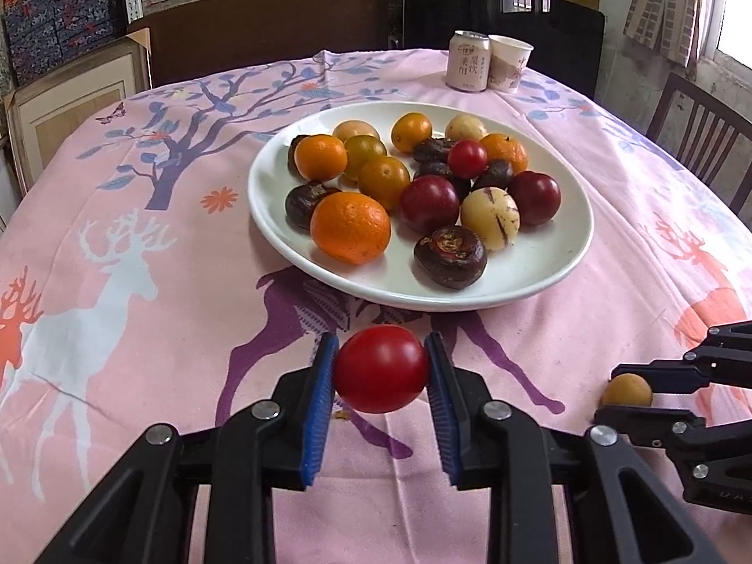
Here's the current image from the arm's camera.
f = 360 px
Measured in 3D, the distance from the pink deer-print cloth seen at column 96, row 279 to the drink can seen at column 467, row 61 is 0.519 m.
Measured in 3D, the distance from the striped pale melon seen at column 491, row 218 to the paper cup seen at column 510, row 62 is 0.393 m.
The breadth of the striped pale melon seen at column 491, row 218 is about 0.042 m.
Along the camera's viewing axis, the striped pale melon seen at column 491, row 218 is 0.209 m out.
